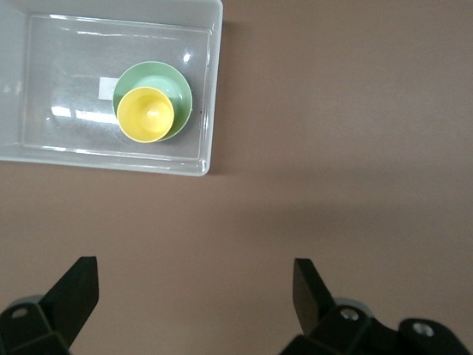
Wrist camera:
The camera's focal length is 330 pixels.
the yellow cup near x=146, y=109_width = 7.9 cm.
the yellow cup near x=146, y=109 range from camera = 48.4 cm.
